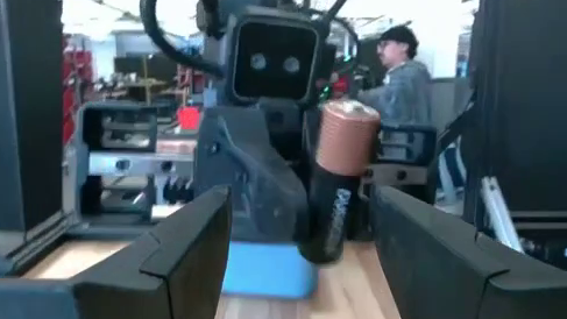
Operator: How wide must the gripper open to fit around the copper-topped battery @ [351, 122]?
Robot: 0.017 m
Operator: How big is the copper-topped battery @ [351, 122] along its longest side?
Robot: 0.024 m
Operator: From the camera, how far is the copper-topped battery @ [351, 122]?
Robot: 0.116 m
